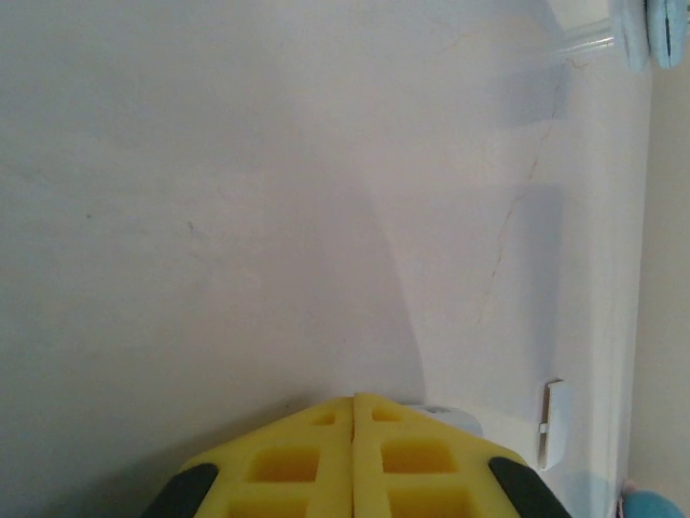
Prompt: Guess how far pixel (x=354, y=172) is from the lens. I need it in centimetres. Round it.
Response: 10 cm

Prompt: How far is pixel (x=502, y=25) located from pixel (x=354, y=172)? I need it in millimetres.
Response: 117 mm

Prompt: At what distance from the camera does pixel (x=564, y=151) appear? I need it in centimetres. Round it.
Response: 25 cm

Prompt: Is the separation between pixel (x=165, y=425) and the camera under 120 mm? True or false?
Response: true

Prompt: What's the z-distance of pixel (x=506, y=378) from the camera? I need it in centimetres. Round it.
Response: 19 cm

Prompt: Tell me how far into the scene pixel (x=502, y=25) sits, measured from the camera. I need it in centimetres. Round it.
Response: 17 cm

